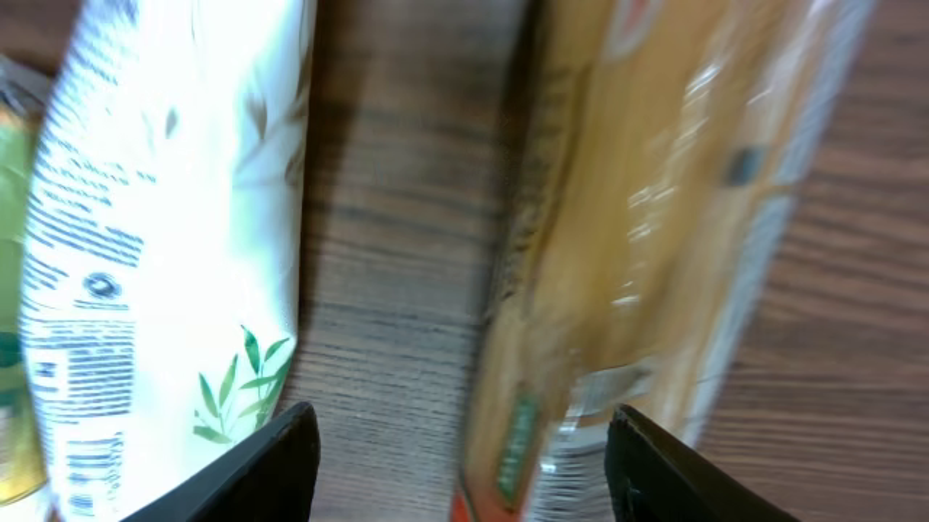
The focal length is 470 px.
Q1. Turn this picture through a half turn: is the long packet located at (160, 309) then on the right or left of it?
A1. Right.

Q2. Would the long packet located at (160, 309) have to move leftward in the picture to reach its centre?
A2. No.

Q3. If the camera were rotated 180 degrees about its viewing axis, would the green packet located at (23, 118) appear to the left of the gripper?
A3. No.

